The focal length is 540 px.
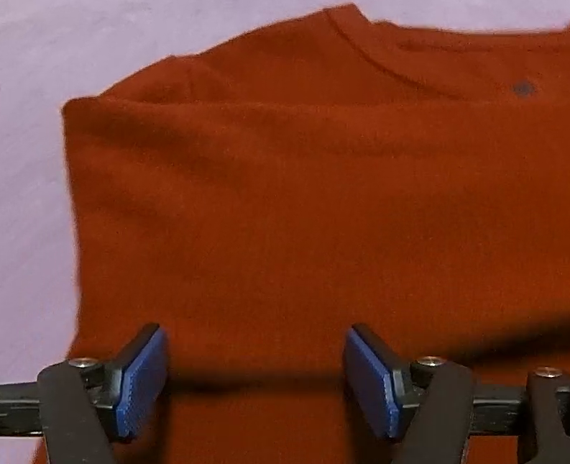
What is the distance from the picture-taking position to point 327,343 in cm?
17.6

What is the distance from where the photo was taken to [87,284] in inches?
7.77

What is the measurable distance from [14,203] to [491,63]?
10.56 inches

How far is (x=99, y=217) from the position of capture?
8.67 inches

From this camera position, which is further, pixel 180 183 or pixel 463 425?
pixel 180 183

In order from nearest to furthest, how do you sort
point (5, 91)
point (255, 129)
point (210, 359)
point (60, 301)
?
1. point (210, 359)
2. point (60, 301)
3. point (255, 129)
4. point (5, 91)

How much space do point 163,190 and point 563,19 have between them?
0.989 ft

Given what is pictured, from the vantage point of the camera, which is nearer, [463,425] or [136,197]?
[463,425]

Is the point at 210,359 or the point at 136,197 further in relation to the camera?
the point at 136,197

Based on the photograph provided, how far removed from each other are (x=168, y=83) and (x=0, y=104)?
0.116 metres

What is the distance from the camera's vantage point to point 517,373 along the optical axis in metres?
0.168

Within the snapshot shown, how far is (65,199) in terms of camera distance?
0.790ft

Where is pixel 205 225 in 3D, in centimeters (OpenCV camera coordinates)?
(-3.1, -0.3, 21.1)

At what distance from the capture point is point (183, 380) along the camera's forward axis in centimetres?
17.1

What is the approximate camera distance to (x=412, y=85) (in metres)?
0.271

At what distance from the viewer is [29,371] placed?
18.5 cm

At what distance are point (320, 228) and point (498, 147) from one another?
95mm

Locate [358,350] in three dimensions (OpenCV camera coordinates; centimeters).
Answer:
(1.8, 2.9, 12.9)

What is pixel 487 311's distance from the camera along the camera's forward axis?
0.175 meters

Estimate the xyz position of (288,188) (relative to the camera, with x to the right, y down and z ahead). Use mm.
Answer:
(2, -18, 220)

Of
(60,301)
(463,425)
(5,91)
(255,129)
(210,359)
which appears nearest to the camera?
(463,425)

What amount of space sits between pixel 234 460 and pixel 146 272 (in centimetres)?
8.1

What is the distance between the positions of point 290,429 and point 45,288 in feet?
0.391
